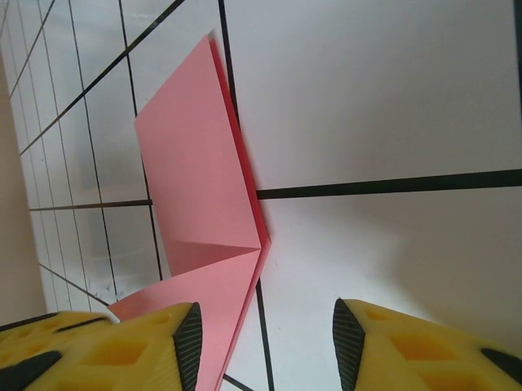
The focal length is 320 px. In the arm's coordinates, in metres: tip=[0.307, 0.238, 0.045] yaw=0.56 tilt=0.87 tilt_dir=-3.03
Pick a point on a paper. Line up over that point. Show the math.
Paper: pixel (216, 242)
Spot straight below the gripper: (335, 285)
Error right in the picture ≈ -0.069 m
Error up in the picture ≈ 0.004 m
Picture right, in the arm's axes = (cos(yaw), sin(yaw)) = (cos(0.56), sin(0.56)) = (0.847, 0.531)
Picture up, in the arm's axes = (-sin(yaw), cos(yaw)) = (-0.531, 0.847)
Move = error right × picture right + error up × picture up = -0.069 × (0.847, 0.531) + 0.004 × (-0.531, 0.847) = (-0.061, -0.033) m
New position = tip + move = (0.307, 0.238) + (-0.061, -0.033) = (0.246, 0.205) m
Distance to move = √((-0.061)² + (-0.033)²) = 0.069 m
Lined up already (within 0.02 m)? 0.069 ≥ 0.02, so no
